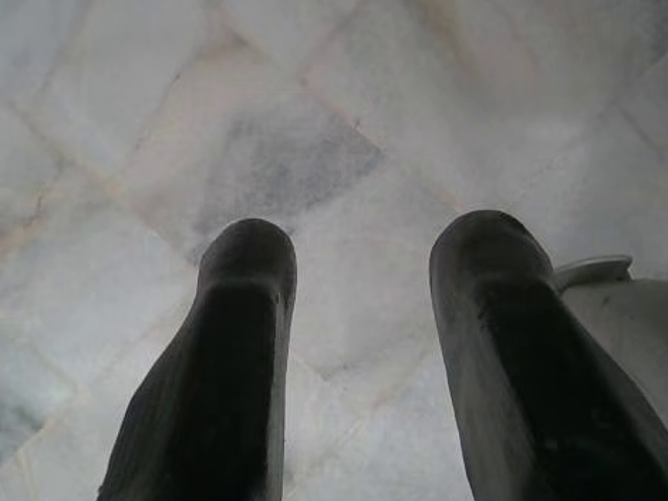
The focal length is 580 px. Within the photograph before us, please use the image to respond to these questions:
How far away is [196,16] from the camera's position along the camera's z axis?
0.624m

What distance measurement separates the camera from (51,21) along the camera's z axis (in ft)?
2.138

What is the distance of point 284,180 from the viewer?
2.059 feet

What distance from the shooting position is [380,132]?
608 millimetres

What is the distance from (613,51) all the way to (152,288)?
548mm

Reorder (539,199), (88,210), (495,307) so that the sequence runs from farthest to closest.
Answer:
1. (88,210)
2. (539,199)
3. (495,307)

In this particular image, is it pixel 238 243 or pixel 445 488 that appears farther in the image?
pixel 445 488

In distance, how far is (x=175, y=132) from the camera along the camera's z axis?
0.640 m

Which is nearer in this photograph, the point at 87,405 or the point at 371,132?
the point at 371,132

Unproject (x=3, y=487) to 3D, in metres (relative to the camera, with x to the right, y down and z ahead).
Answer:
(-0.412, 0.295, 0.726)

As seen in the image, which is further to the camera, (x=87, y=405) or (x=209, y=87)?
(x=87, y=405)

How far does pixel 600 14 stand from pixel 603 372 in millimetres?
606

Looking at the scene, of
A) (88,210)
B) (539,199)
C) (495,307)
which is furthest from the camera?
(88,210)

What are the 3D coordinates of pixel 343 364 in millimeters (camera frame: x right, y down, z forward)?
(10, 124, 641)

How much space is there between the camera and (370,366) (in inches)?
25.07

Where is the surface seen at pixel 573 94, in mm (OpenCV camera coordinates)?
(239, -157, 577)

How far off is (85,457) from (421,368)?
41.6 cm

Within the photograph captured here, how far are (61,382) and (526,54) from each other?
0.642 meters

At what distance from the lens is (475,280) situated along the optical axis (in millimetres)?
79

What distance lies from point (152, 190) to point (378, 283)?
0.274m

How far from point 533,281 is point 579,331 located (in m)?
0.010

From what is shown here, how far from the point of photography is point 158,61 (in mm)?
635

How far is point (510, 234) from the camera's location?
0.089 metres
